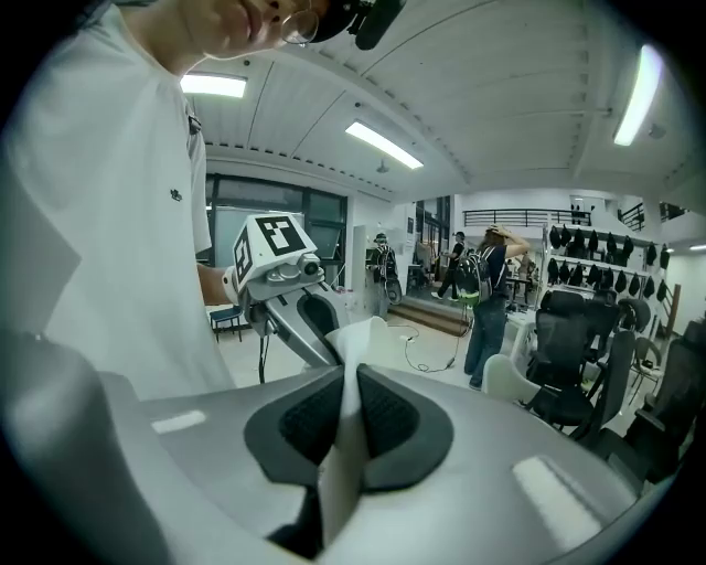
Q1. Range to the surface at (355, 227)? In m, please. Reply in plain English.
A1. The distance between the lens and the surface at (355, 227) is 3.45m.

Q2. How far from the surface at (298, 131) is the surface at (356, 312)? In m, please. Reply in plain English.
A2. The surface at (356, 312) and the surface at (298, 131) sit about 3.38m from each other.

Q3. distance from camera to the surface at (373, 240)? In m, please. Reply in plain English.
A3. Looking through the camera, the surface at (373, 240) is about 3.35m away.

Q4. What's the z-distance of the surface at (298, 131) from the camera? In m, please. Reply in plain English.
A4. Looking through the camera, the surface at (298, 131) is about 1.75m away.

